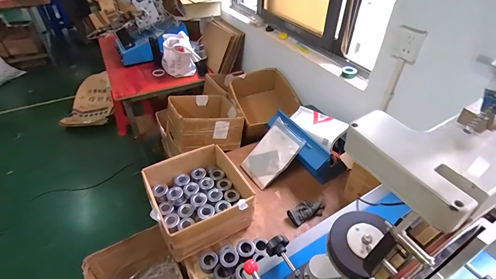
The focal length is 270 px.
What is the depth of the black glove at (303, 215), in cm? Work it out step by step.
Edges: (289, 219), (323, 202)
Actual size ~ 15.1 cm
Size in pixels = sqrt((323 - 289)**2 + (219 - 202)**2) = 38 px
Depth = focal length * actual size / size in pixels = 270 * 15.1 / 38 = 107.3 cm
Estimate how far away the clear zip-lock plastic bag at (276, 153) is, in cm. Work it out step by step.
Edges: (291, 131), (252, 179)
Actual size ~ 27.7 cm
Size in pixels = sqrt((291 - 252)**2 + (179 - 131)**2) = 62 px
Depth = focal length * actual size / size in pixels = 270 * 27.7 / 62 = 120.6 cm
